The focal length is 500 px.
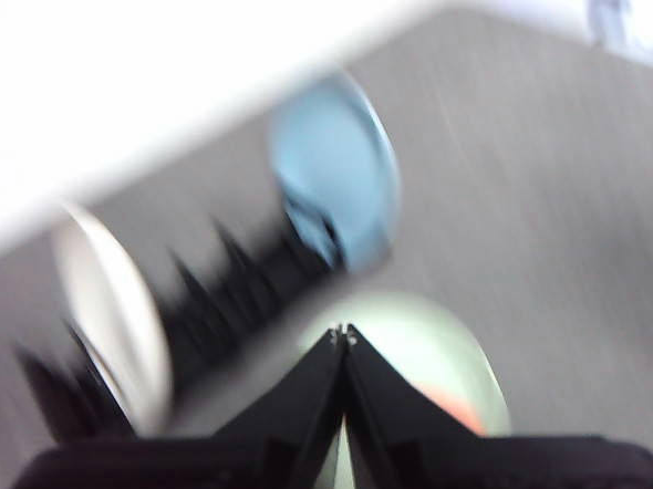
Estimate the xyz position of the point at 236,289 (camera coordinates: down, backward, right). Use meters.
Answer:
(0.054, -0.613, -0.109)

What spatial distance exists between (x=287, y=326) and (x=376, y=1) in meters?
0.74

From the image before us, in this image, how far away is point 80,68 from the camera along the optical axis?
28.01 inches

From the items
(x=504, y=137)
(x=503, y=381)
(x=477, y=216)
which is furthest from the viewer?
(x=504, y=137)

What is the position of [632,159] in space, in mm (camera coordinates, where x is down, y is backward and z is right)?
(-119, -694, 429)

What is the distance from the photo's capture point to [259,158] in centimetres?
82.1

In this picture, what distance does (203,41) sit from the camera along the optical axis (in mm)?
814

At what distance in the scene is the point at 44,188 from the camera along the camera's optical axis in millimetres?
758

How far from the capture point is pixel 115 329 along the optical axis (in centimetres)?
53.5

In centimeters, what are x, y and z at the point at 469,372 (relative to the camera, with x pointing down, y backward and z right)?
(12.8, -50.2, 14.4)

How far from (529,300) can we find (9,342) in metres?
0.62

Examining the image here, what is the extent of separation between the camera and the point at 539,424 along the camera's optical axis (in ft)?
1.54

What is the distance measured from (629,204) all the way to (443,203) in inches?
9.23

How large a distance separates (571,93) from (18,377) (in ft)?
2.91

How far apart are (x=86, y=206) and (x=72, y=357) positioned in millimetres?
281

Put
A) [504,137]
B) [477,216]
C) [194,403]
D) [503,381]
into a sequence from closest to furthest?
1. [503,381]
2. [194,403]
3. [477,216]
4. [504,137]

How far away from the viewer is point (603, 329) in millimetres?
525

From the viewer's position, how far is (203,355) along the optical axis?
0.56m

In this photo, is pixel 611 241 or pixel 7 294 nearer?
pixel 611 241

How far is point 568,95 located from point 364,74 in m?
0.36

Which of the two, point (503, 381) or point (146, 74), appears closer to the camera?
point (503, 381)

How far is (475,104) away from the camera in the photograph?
83.5 centimetres

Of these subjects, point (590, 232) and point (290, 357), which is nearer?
point (290, 357)
